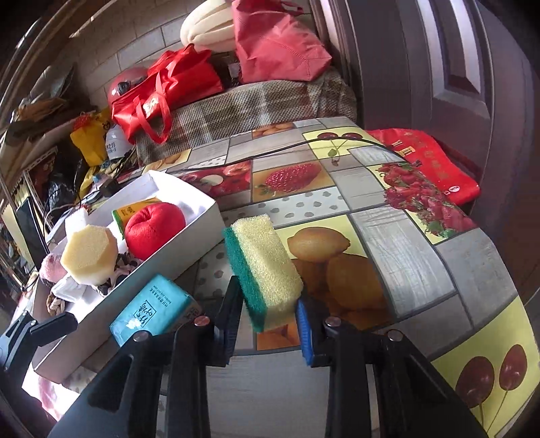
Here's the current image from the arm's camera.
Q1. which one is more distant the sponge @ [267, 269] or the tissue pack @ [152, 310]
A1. The tissue pack is the more distant one.

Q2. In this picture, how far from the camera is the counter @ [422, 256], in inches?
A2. The camera is 5.4in from the counter @ [422, 256].

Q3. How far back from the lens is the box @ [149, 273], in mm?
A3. Roughly 156mm.

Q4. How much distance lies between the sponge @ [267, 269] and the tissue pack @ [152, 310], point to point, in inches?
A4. Just about 3.9in.

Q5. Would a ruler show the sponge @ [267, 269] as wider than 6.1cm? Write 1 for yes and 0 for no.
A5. 0

